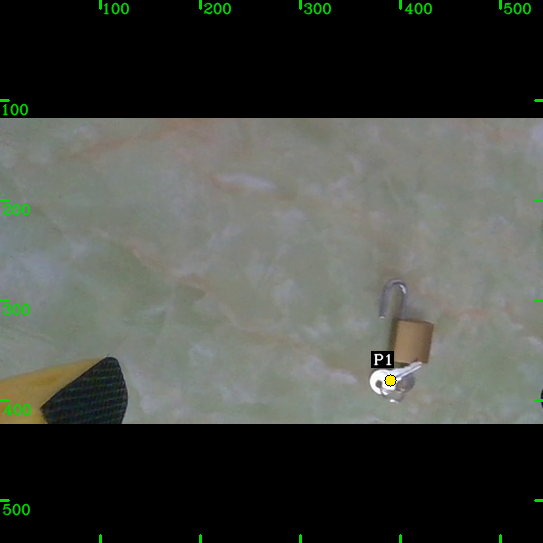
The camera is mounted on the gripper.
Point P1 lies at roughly 0.26 m from the camera.
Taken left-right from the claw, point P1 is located 0.03 m to the right.
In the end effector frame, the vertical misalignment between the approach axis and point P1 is 0.14 m down.
